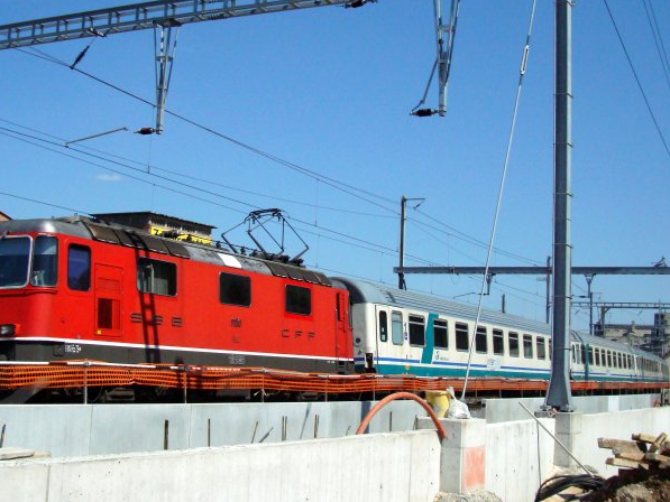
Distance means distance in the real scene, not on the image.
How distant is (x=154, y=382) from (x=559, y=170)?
7.96 m

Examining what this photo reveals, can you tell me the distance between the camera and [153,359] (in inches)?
663

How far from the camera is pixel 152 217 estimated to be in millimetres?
44056

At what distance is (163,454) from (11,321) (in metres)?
8.90

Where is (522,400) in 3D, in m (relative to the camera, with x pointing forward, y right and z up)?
(20.33, 4.14, -3.31)

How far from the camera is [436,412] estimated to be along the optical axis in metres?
12.7

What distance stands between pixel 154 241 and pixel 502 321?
1787 centimetres

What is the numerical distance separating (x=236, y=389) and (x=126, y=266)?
3526 mm

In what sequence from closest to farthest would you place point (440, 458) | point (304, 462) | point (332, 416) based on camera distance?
point (304, 462), point (440, 458), point (332, 416)

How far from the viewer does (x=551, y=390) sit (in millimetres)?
15820

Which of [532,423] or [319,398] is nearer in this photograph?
[532,423]

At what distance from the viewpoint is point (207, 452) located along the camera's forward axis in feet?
24.0

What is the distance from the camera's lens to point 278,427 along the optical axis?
16652 millimetres

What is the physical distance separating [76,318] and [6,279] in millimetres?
1365

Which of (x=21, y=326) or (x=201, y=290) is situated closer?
(x=21, y=326)

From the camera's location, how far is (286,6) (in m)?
16.5

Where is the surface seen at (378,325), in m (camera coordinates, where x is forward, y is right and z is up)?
(24.88, 1.19, -2.03)

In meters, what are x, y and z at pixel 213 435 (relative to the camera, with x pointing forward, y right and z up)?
(14.87, -1.98, -3.02)

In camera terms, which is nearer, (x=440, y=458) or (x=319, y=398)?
(x=440, y=458)

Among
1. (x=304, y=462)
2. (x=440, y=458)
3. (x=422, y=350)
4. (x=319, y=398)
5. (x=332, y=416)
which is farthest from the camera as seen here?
(x=422, y=350)

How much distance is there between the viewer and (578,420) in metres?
15.9

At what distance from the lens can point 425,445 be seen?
10983mm

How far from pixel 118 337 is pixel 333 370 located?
313 inches
